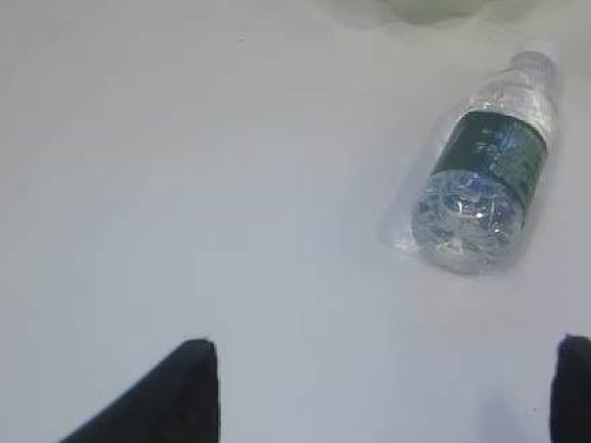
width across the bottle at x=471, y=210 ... 5.6 centimeters
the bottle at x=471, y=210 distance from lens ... 36.3 centimeters
